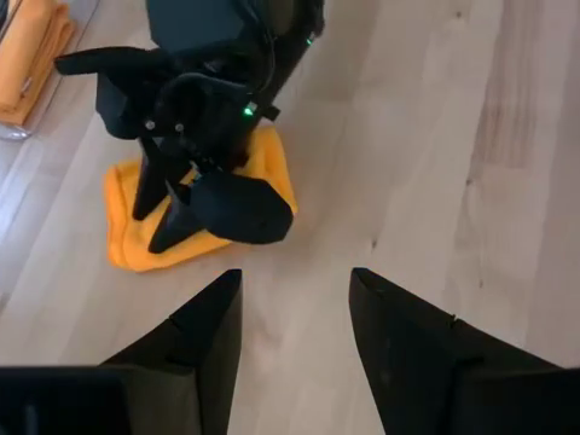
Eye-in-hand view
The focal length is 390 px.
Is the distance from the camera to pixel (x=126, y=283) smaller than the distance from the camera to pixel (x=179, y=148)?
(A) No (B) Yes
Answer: A
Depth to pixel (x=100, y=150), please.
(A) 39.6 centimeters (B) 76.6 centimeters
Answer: A
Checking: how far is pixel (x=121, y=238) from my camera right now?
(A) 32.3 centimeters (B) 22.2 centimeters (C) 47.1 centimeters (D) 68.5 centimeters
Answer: A
